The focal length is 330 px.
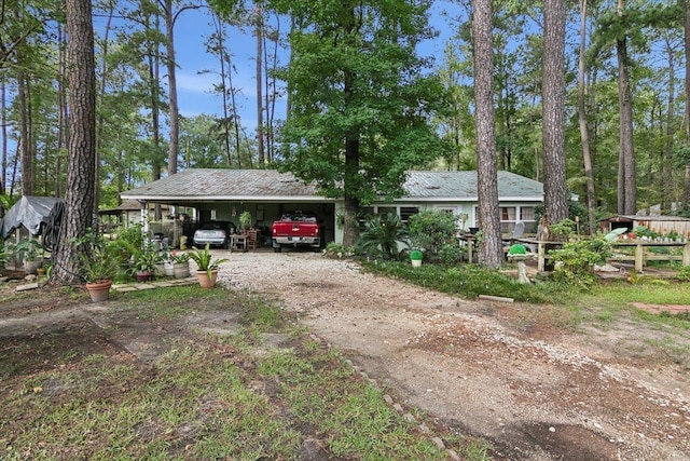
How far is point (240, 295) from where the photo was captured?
5.93 m

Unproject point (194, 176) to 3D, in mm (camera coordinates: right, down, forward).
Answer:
(-6828, -2447, 15164)

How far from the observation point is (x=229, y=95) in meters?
25.6

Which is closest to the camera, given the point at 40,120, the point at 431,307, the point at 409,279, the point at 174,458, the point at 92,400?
the point at 174,458

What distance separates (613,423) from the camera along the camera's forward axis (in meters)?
2.26

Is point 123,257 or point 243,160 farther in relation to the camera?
point 243,160

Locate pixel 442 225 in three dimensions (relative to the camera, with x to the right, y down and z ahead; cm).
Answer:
(262, -15, 898)

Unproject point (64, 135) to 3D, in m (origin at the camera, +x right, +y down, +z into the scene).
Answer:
(-14.93, -5.04, 17.75)

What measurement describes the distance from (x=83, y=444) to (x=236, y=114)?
27187 mm

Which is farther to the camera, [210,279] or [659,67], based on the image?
[659,67]

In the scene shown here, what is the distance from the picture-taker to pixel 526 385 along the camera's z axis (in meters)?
2.77

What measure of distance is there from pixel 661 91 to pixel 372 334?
86.8 ft

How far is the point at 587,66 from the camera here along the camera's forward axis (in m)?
15.7

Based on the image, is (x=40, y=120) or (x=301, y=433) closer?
(x=301, y=433)

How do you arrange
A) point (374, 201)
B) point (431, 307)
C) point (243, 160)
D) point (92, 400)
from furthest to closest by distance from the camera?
point (243, 160) > point (374, 201) > point (431, 307) > point (92, 400)

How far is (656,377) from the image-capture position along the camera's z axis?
2959 millimetres

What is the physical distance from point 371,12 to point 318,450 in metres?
12.6

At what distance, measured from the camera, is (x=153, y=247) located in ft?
23.2

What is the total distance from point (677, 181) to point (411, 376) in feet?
84.0

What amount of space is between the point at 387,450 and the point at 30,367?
3.17 meters

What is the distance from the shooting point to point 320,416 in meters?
2.29

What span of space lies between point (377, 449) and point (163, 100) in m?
21.2

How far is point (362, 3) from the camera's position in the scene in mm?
10648
